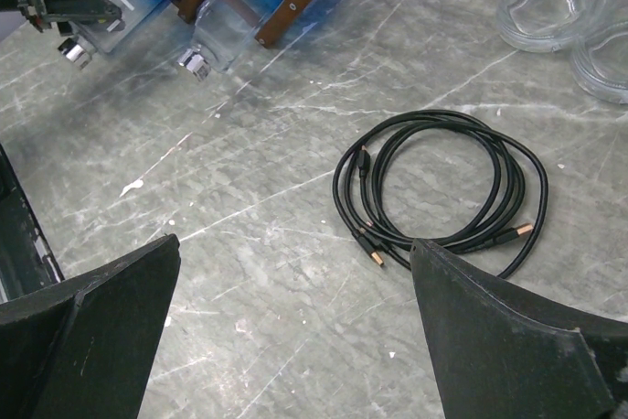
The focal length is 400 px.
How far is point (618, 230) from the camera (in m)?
0.31
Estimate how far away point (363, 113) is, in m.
0.43
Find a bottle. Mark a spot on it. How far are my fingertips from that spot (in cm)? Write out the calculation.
Where the fingertips would meet: pixel (292, 247), depth ≈ 14.9 cm
Bottle: pixel (245, 0), depth ≈ 43.4 cm
Ahead = object depth - fingertip depth = 43.4 - 14.9 = 28.5 cm
Right of the fingertips ≈ -6.3 cm
Down from the fingertips ≈ -23.5 cm
Straight-line distance = √(ahead² + right² + down²) = √(28.5² + (-6.3)² + (-23.5)²) = 37.5 cm
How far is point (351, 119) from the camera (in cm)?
43.1
